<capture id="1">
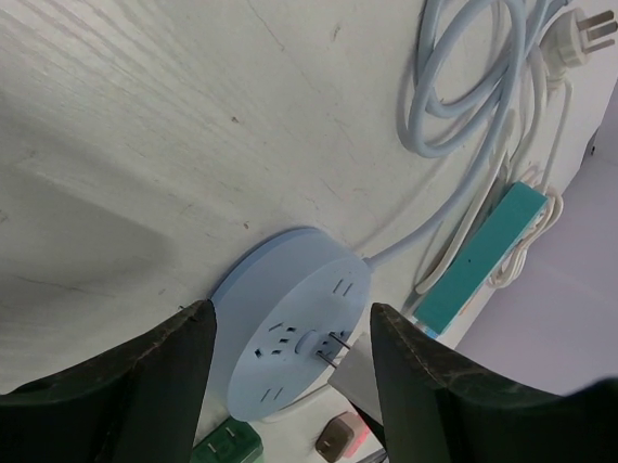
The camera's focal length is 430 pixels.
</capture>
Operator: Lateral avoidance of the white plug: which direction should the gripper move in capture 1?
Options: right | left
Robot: left
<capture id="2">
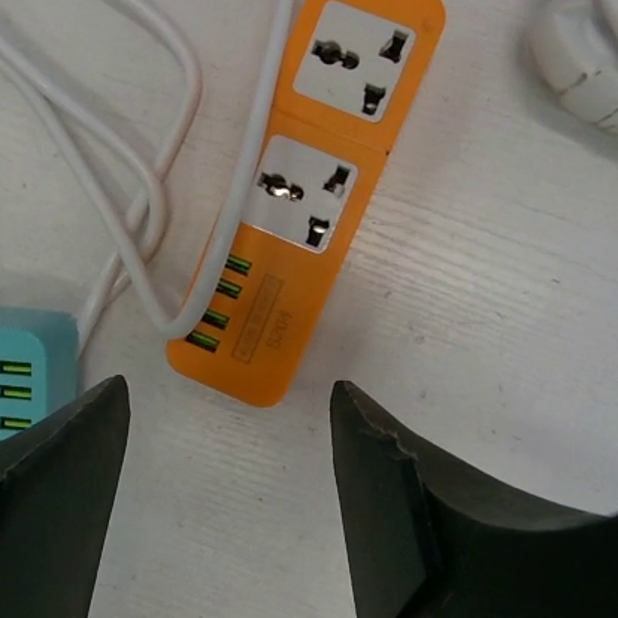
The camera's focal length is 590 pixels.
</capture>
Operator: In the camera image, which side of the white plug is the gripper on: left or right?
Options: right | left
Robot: left
